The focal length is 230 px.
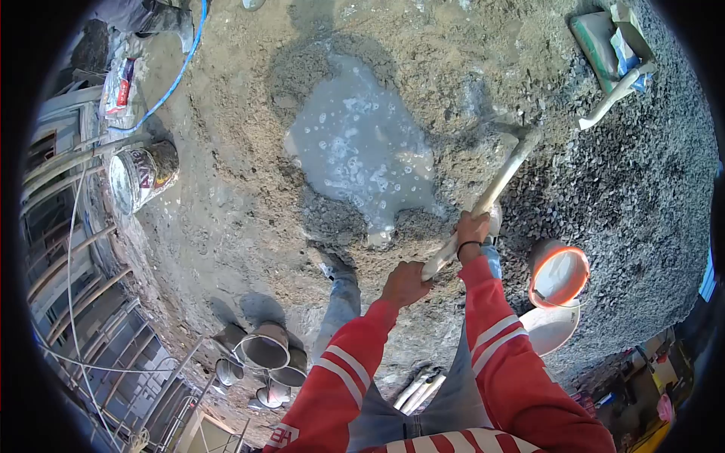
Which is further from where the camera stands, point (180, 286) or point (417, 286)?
point (180, 286)

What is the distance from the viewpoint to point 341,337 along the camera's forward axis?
37.1 centimetres

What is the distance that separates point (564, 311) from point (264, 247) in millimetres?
1616

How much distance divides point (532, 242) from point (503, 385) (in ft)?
2.644

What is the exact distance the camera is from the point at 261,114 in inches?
25.43

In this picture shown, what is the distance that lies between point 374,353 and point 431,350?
43.49 inches

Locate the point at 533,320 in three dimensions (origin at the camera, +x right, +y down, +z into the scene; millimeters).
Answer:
(908, 524, 1025)

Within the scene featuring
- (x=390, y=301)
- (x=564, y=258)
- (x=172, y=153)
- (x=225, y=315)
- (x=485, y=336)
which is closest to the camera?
(x=485, y=336)

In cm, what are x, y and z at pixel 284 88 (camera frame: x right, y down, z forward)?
(-29.2, -45.4, 60.8)

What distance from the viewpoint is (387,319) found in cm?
41.7

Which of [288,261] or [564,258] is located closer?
[564,258]

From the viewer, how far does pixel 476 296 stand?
0.382 m

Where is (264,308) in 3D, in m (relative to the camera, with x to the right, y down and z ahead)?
(-0.671, 0.480, 1.235)

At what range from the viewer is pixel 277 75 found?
0.592 metres

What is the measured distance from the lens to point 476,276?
405 mm

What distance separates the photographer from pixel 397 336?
123.1 cm

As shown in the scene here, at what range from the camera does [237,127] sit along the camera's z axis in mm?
802

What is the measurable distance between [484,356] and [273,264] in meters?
1.047

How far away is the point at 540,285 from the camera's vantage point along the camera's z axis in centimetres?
72.6

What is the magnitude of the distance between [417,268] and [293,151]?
0.593m

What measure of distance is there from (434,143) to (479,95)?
0.885 ft

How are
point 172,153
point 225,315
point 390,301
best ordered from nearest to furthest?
point 390,301
point 172,153
point 225,315

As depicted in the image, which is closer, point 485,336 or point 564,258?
point 485,336
